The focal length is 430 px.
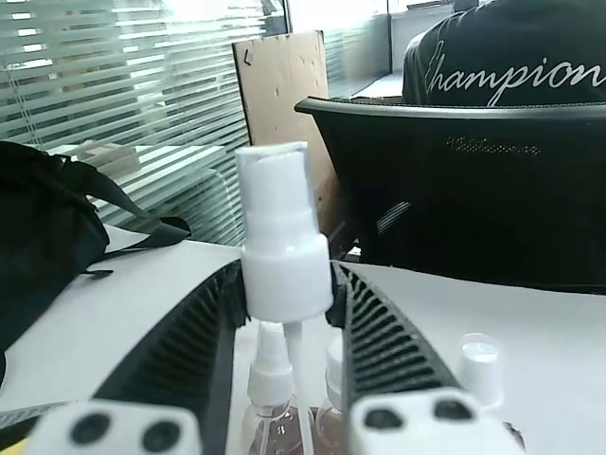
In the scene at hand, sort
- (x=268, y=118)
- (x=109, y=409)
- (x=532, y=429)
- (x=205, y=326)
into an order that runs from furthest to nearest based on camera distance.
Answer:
(x=268, y=118)
(x=532, y=429)
(x=205, y=326)
(x=109, y=409)

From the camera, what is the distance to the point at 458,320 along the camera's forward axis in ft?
1.57

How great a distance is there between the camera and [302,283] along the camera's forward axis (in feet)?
0.40

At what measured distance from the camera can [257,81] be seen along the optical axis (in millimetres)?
1040

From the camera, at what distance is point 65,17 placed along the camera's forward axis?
0.85 meters

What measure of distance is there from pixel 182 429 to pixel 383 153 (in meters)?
0.47

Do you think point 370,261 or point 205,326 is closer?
point 205,326

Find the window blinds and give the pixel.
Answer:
[123, 65]

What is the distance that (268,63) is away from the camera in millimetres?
1067

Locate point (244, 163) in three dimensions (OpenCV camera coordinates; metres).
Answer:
(-0.018, -0.018, 0.122)

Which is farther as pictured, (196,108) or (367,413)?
(196,108)

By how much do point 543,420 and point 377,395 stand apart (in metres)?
0.34

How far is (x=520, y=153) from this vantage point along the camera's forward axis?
427 mm

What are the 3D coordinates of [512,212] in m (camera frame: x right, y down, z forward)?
(0.234, -0.017, 0.492)

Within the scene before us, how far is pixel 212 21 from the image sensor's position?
1.21 meters

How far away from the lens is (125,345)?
1.681ft

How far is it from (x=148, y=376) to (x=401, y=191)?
0.49 m

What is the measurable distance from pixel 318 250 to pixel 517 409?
0.33 meters
